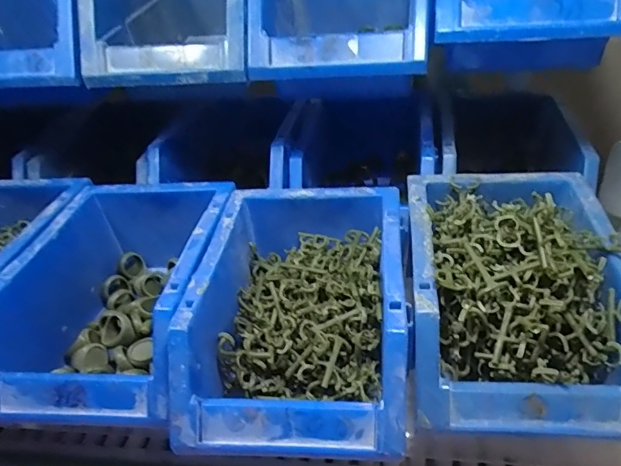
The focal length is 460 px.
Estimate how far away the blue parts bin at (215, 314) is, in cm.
28.5
